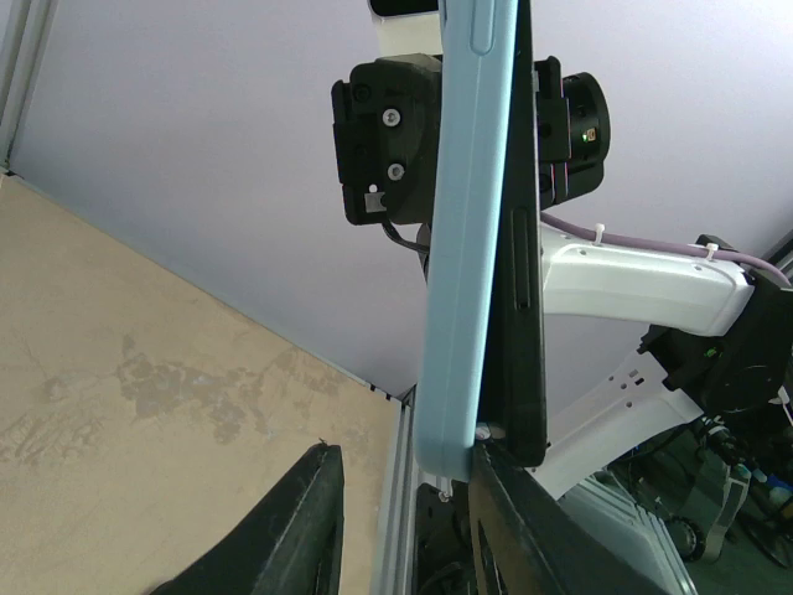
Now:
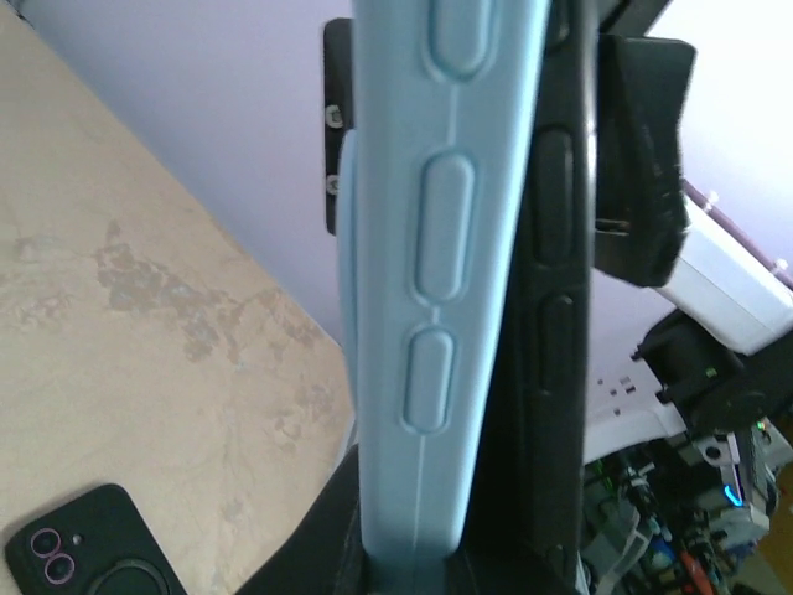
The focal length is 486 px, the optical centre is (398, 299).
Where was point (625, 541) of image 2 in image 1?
[722, 490]
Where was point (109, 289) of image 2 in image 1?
[134, 400]
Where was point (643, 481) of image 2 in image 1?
[721, 427]
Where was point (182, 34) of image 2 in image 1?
[147, 144]
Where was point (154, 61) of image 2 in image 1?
[130, 175]
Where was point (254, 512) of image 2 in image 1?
hidden
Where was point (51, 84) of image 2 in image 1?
[47, 228]
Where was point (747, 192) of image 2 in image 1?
[720, 131]
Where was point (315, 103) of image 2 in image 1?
[279, 170]
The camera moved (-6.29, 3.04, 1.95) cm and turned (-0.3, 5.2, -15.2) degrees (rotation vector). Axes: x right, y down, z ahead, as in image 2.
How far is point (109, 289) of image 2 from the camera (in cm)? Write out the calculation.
Match in image 1: (134, 400)
Lens distortion: small
Corrected for the turn = (134, 400) rotated by (0.3, -5.2, 15.2) degrees = (56, 320)
Shift in x = 56 - 109 = -53 px
Pixels from centre = 56 - 398 = -342 px
Depth = (focal length × move right - pixels from centre × move ahead) / shift = (486 × (-6.29) - (-342) × 1.95) / (-53) = (-3056.94 - (-666.9)) / (-53) = -2390.04 / (-53) = 45.1 cm
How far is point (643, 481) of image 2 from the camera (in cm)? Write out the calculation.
Match in image 1: (721, 427)
Lens distortion: small
Corrected for the turn = (721, 427) rotated by (0.3, -5.2, 15.2) degrees = (620, 488)
Shift in x = 620 - 643 = -23 px
Pixels from centre = 620 - 398 = 222 px
Depth = (focal length × move right - pixels from centre × move ahead) / shift = (486 × (-6.29) - 222 × 1.95) / (-23) = (-3056.94 - 432.9) / (-23) = -3489.84 / (-23) = 151.7 cm
